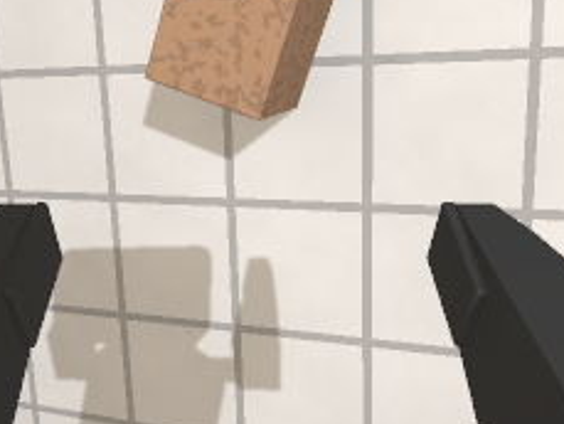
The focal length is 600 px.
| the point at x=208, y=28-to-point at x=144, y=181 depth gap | 8 cm |
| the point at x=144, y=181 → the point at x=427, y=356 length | 15 cm |
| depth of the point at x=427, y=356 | 26 cm |
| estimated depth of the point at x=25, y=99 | 28 cm |
